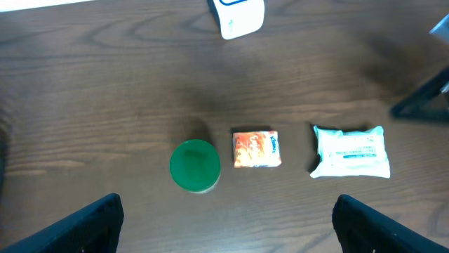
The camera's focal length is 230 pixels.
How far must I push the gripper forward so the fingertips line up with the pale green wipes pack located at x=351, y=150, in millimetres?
237 millimetres
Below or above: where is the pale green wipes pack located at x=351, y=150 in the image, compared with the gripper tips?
Above
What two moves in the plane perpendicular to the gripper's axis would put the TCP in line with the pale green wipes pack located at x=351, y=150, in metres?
Right 0.200 metres; down 0.121 metres
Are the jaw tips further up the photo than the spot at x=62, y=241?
Yes
